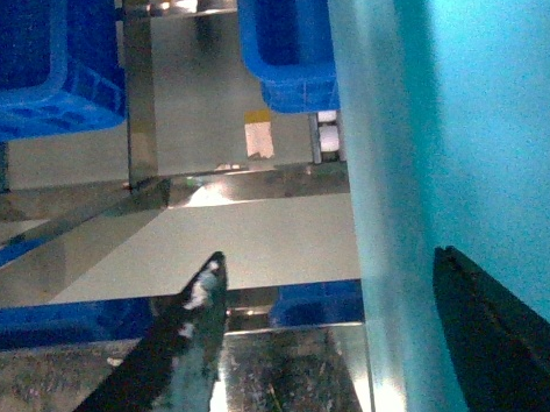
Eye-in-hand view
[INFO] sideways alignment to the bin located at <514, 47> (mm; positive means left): -68
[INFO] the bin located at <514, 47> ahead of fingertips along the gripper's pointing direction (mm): 80
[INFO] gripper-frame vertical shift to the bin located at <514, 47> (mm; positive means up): 23
